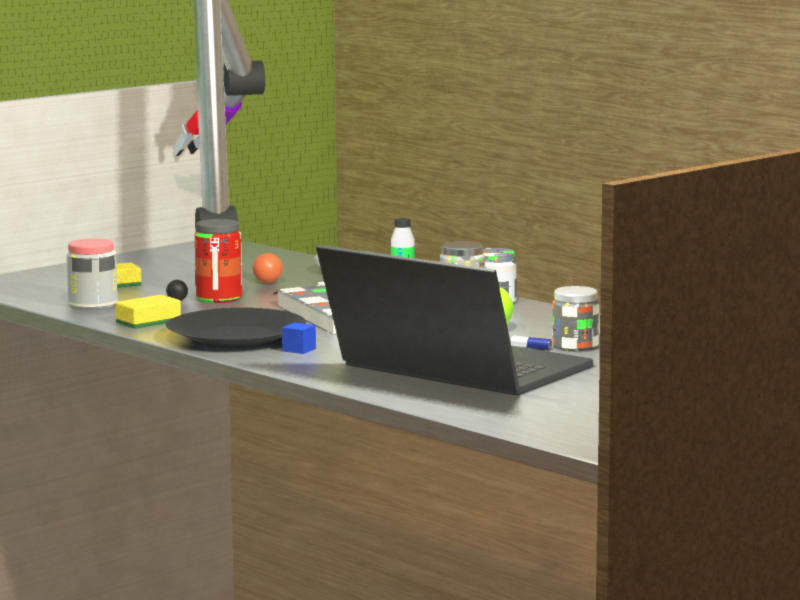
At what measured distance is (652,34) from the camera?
6695 millimetres

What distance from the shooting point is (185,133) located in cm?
423.4

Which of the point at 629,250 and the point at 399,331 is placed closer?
the point at 629,250

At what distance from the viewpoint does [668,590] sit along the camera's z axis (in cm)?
302.8

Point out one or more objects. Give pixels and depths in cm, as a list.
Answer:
- laptop (431,323): 330.0 cm
- sponge (147,311): 372.5 cm

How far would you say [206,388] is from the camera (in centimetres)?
457.9

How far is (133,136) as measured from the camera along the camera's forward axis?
4.344 meters

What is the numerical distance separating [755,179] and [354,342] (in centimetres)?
73.1

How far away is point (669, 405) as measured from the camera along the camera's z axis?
296.5 cm

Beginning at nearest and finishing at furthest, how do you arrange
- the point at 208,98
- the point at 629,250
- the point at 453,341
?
the point at 629,250 < the point at 453,341 < the point at 208,98

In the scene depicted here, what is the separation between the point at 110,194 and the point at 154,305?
0.651 m

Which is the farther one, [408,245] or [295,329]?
[408,245]

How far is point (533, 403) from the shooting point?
10.582 ft

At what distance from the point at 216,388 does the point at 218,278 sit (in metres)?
0.742

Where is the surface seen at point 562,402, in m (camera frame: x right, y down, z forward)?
(0.242, 0.152, 3.230)

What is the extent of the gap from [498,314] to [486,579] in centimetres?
197.0

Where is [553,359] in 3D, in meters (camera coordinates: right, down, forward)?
(0.243, 0.094, 3.439)

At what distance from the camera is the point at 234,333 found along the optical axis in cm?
365.9
